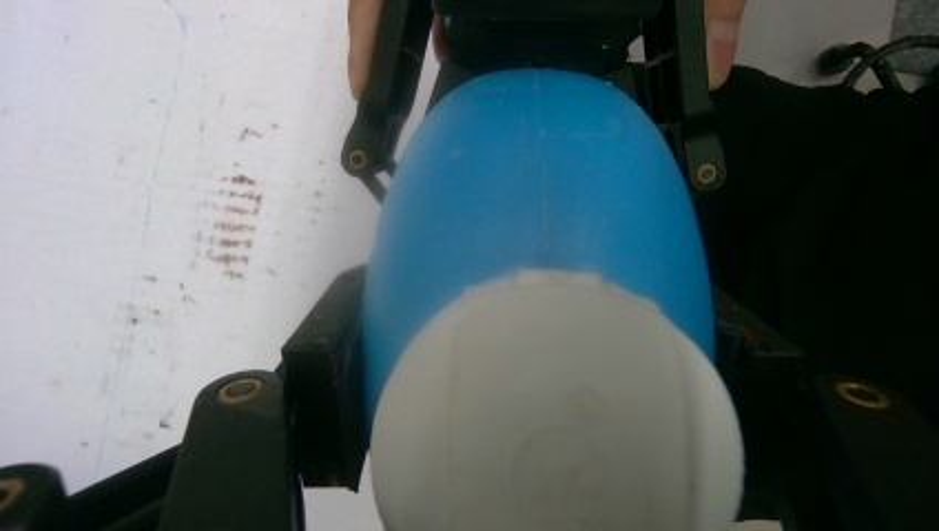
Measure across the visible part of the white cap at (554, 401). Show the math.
Physical size ~ 4.0 cm
Endpoints: (382, 401), (729, 401)
Size in the image = 729 - 382 = 347 px
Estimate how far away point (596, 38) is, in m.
0.12
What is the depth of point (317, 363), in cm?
6.8
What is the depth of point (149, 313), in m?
0.34
